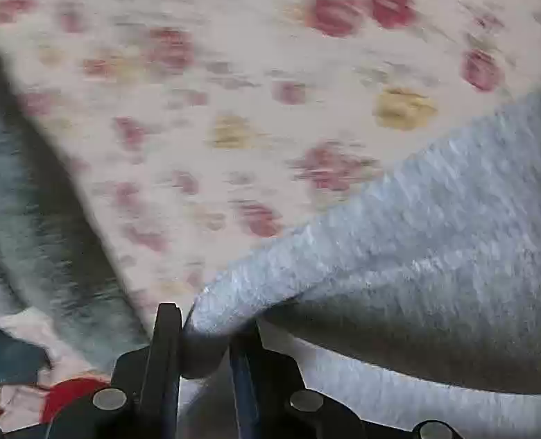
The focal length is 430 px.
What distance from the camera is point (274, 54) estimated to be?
216mm

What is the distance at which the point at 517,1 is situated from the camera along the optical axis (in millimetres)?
147

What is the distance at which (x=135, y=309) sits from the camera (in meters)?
0.433

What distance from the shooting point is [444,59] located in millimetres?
178

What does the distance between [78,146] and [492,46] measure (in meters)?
0.317

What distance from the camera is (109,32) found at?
243mm

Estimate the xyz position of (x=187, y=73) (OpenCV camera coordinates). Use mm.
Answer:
(-49, -88, 244)

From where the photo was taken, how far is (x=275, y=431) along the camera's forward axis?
72 millimetres

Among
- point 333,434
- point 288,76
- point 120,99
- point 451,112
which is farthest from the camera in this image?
point 120,99

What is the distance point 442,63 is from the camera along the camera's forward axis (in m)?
0.180

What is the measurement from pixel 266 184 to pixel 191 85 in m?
0.077

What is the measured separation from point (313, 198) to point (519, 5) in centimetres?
16.0

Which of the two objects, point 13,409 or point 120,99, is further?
point 13,409

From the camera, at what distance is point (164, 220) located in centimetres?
33.5

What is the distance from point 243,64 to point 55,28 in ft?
0.475

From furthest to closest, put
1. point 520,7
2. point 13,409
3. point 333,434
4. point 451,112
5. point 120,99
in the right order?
point 13,409 > point 120,99 > point 451,112 > point 520,7 > point 333,434

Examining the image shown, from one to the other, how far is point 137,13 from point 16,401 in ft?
5.072

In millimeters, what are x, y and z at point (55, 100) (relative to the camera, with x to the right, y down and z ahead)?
(-170, -96, 300)

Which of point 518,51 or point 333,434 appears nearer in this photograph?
point 333,434

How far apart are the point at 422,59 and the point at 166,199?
214 mm

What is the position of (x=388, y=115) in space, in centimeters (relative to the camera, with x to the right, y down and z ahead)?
(6.1, -5.2, 20.7)

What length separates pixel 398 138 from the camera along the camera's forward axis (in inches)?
8.29

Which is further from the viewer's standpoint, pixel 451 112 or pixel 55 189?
pixel 55 189
